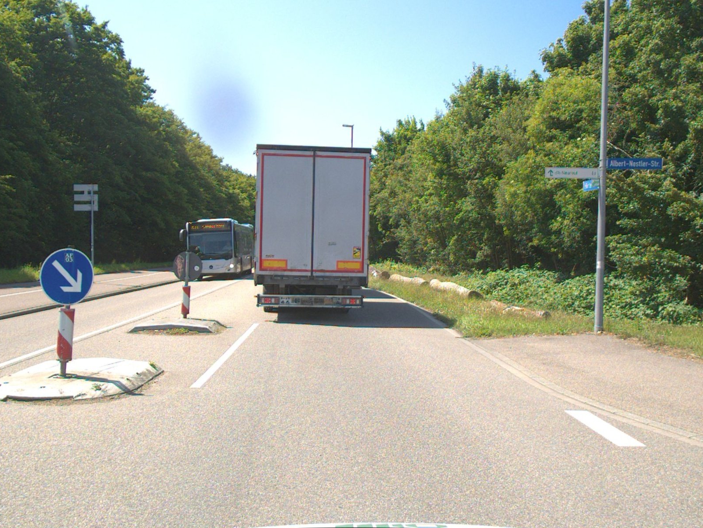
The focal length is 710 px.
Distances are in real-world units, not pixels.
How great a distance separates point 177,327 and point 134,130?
42.6m

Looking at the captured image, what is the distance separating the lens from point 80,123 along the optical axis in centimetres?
5065

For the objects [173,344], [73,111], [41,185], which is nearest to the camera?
[173,344]

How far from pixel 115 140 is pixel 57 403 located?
151 feet

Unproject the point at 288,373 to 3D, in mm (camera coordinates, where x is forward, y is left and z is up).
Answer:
(9197, 811, -1348)

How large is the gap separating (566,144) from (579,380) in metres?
16.7

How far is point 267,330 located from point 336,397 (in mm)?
7391

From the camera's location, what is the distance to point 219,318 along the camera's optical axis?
54.1 feet

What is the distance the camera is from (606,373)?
9278 millimetres

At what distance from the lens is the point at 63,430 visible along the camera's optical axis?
6155 mm

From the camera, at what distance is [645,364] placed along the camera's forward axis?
9.79m

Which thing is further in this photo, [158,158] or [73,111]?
[158,158]

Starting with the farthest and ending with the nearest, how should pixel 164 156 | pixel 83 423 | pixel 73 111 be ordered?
1. pixel 164 156
2. pixel 73 111
3. pixel 83 423

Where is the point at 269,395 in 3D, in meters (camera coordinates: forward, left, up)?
(7.73, 0.89, -1.36)

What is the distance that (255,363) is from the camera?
10.0m

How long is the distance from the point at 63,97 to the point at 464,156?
2792cm

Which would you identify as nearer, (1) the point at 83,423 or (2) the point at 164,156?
(1) the point at 83,423

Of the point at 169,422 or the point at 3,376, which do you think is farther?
the point at 3,376

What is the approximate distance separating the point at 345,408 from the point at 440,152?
108 ft

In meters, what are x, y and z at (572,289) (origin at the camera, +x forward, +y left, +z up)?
(21.19, -6.61, -0.72)

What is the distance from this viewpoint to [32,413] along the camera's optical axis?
23.5 feet

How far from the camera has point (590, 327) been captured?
13905 mm

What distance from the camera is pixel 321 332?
14.0 m
